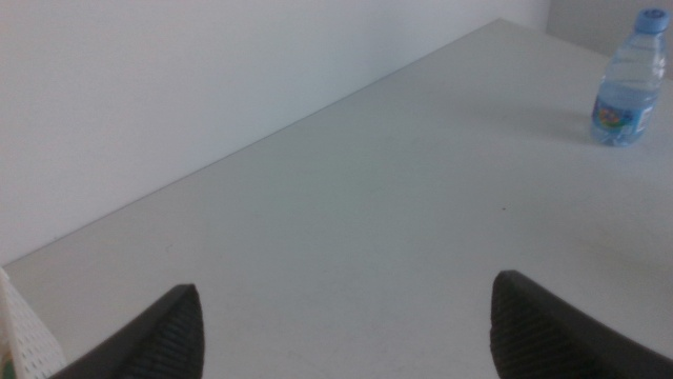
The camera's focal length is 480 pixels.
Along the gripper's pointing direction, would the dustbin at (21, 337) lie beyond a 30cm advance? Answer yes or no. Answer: No.
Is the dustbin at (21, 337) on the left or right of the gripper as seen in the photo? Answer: left
